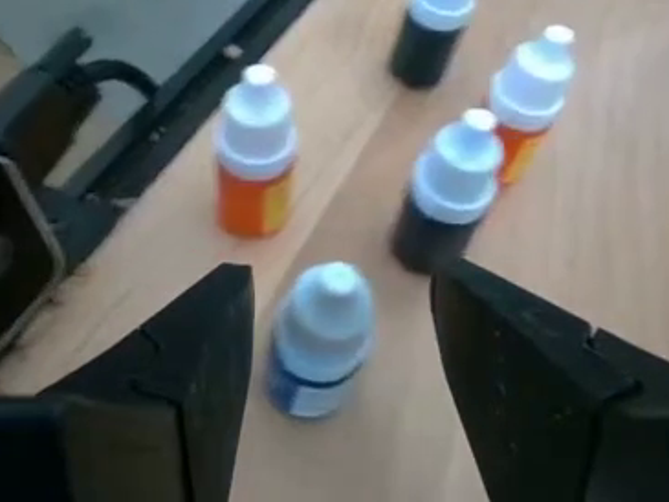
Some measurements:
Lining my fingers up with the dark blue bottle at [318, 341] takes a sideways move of 5 mm to the left.
